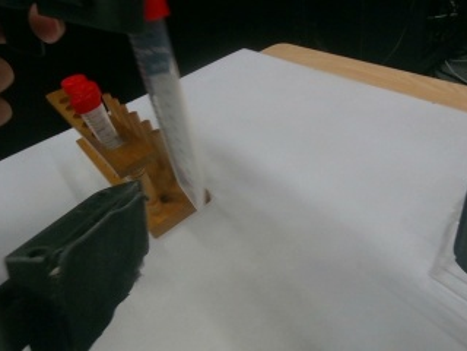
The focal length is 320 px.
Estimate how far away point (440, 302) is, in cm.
21.5
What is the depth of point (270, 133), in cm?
40.1
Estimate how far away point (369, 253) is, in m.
0.25
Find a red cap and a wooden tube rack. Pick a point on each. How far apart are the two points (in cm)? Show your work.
Red cap: at (86, 97), depth ≈ 24.8 cm
Wooden tube rack: at (136, 161), depth ≈ 25.3 cm
Gap in the image plane ≈ 6.3 cm
Depth gap = 25.3 - 24.8 = 0.5 cm
Total distance = √(gap in the image plane² + depth gap²) = √(6.3² + 0.5²) = 6.3 cm
